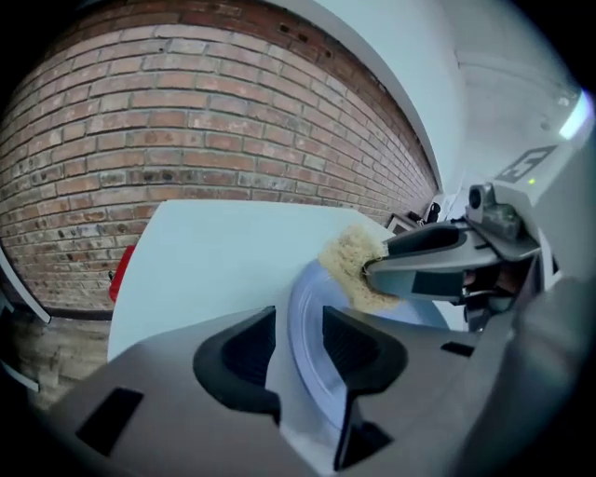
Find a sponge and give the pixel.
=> 353,266
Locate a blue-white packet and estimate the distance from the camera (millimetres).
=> No blue-white packet in view, so I can't say.
